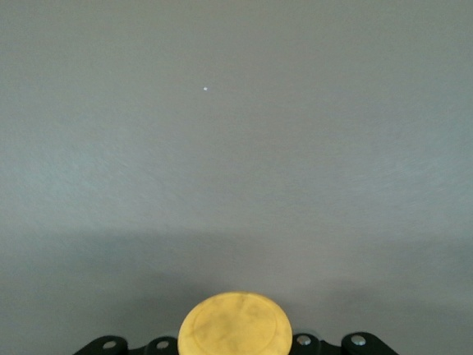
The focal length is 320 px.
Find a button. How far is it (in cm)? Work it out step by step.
Location: (234, 341)
Endpoints: (178, 339), (291, 339)
Apparent size = 291 - 178 = 113 px
Physical size ≈ 3.7 cm
Depth = focal length × physical size / apparent size = 320 × 3.7 / 113 = 10.5 cm
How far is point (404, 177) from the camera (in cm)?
22.7
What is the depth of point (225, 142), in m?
0.24
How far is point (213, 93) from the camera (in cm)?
24.2
